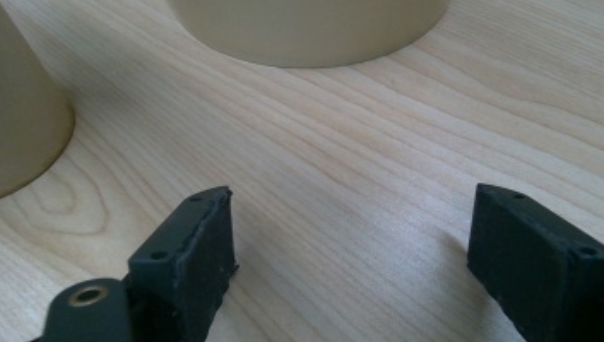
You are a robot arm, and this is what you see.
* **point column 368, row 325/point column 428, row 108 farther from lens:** point column 428, row 108
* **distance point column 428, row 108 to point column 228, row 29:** 7.8 cm
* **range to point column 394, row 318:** 9.5 cm
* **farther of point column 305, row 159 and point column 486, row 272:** point column 305, row 159
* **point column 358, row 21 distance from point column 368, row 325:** 9.8 cm
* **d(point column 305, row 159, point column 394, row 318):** 5.5 cm
